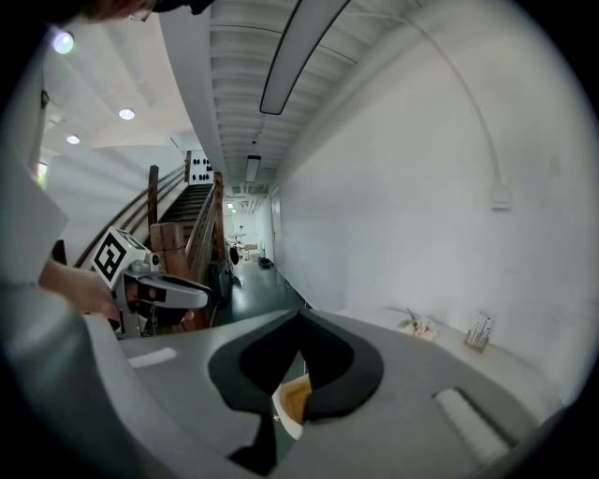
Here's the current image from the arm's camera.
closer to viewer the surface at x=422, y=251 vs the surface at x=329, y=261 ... the surface at x=422, y=251
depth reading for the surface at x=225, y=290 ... 220 cm
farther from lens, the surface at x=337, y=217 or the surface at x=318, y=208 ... the surface at x=318, y=208
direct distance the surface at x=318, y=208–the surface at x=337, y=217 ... 38 cm
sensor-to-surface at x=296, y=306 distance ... 214 cm
